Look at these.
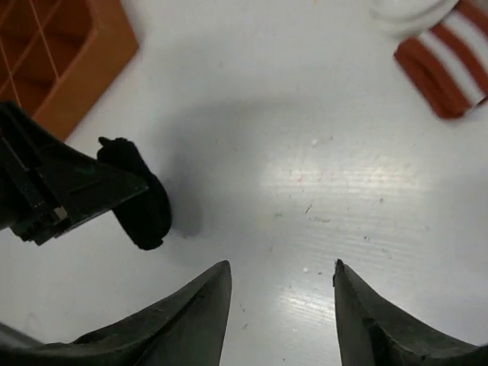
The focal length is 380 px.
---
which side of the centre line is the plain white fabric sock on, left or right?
right
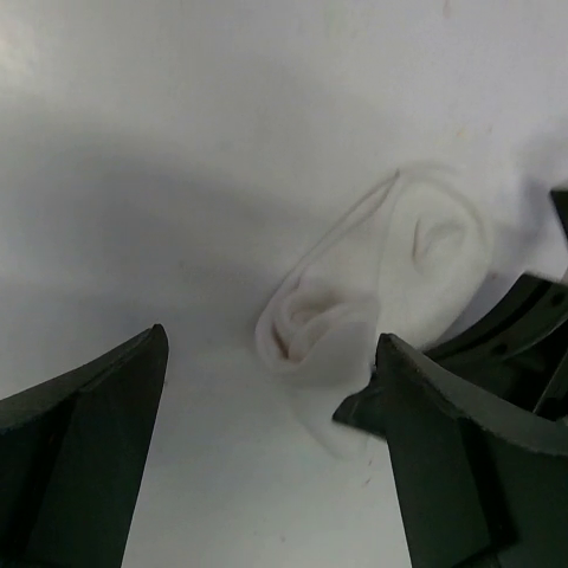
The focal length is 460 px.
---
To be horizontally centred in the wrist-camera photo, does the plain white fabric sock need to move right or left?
left
